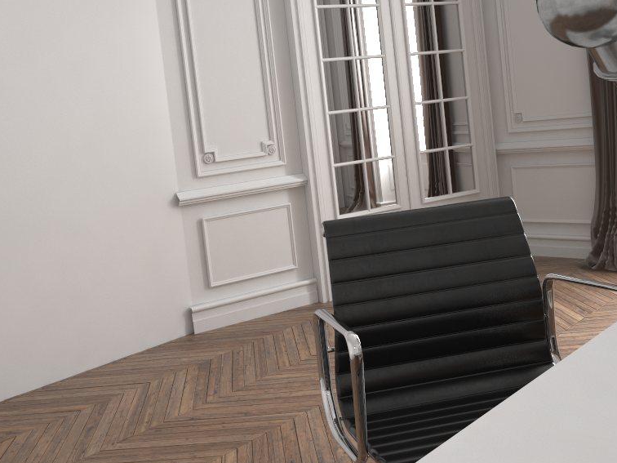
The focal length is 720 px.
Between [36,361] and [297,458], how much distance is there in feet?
5.28

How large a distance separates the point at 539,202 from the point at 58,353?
11.0 feet

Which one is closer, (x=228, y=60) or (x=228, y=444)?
(x=228, y=444)

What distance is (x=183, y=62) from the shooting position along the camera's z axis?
4.04m

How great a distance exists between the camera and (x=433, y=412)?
1580 millimetres

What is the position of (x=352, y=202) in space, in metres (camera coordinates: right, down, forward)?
(0.28, -0.19, 4.65)

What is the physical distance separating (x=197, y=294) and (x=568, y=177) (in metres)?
2.64

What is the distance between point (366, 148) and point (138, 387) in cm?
212

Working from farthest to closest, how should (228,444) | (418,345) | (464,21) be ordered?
(464,21)
(228,444)
(418,345)

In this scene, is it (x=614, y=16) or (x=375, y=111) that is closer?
(x=614, y=16)

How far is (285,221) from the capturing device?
4458mm

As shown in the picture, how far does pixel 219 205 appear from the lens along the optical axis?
4238 millimetres

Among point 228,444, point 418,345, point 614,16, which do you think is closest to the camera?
point 614,16

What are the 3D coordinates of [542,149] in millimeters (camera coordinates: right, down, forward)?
(1615, -572, 5016)

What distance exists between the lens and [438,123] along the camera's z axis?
496 cm

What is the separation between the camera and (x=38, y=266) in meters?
3.52

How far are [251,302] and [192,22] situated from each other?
5.53 ft

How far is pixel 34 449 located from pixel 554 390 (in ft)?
7.81

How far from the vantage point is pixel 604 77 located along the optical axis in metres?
0.26

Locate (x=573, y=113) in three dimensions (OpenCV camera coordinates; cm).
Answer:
(178, -79, 486)

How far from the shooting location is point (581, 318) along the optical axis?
3.76 m

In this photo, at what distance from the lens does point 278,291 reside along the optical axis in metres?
4.45

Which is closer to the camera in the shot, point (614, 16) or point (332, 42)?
point (614, 16)
